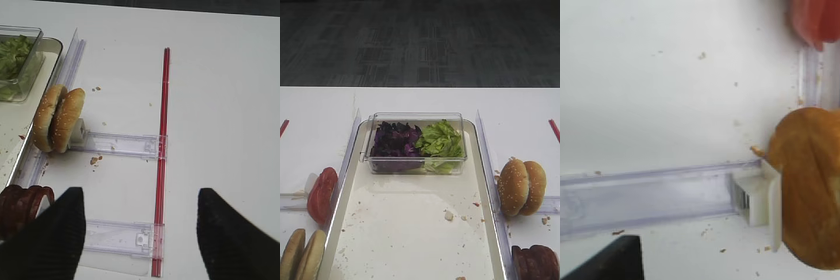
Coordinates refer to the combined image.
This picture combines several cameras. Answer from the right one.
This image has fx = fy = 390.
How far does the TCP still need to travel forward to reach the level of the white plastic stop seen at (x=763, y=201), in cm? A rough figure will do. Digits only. 9
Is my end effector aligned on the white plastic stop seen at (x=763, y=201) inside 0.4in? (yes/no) No.
